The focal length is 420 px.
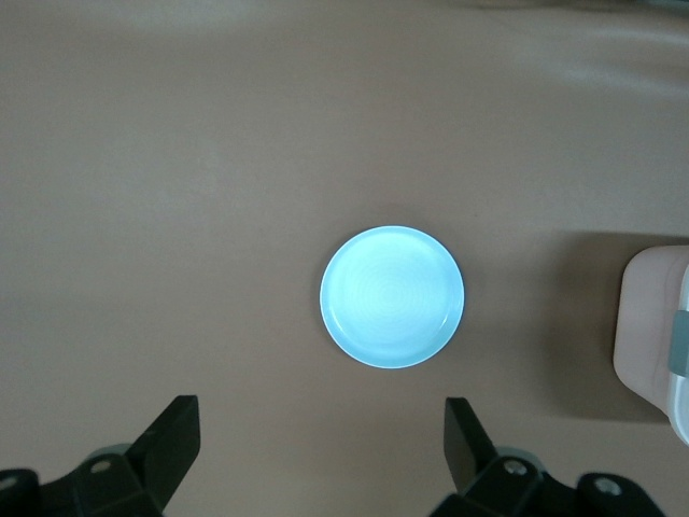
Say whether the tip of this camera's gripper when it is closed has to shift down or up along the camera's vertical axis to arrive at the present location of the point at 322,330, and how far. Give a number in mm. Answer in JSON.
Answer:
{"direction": "down", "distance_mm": 28}

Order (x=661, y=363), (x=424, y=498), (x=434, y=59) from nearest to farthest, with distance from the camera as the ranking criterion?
1. (x=661, y=363)
2. (x=434, y=59)
3. (x=424, y=498)

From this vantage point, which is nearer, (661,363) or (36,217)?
(661,363)

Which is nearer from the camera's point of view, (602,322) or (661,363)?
(661,363)

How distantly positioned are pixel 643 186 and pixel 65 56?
77.4cm

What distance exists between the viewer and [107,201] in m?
0.544

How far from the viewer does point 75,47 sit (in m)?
0.529

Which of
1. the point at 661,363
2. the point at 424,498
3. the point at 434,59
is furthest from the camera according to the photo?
the point at 424,498

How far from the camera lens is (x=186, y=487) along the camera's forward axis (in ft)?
1.884

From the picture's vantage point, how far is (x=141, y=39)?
0.529 metres

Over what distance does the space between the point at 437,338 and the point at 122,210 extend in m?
0.448

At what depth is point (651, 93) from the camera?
54.3 cm

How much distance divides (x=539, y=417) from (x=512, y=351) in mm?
102

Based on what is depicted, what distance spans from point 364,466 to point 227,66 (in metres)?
0.566

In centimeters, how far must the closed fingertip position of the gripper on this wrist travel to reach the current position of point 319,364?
40.8

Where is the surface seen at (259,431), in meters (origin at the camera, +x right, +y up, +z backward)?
(-0.120, -0.230, -0.570)

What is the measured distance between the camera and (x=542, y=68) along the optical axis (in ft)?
1.768

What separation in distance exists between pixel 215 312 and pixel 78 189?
0.793 feet

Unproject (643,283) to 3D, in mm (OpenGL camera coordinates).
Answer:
(360, -25, -503)

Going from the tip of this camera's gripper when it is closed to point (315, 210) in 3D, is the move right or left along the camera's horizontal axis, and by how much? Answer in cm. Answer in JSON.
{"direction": "left", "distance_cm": 3.2}

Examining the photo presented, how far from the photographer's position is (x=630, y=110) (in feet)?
1.786

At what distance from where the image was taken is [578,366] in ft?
1.868

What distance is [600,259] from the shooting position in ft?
1.832

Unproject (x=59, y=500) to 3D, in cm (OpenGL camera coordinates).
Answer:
(-6.9, -5.7, -10.0)

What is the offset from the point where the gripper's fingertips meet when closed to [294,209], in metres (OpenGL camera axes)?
(-0.060, 0.133, -0.384)

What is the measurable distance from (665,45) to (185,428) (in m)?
0.701
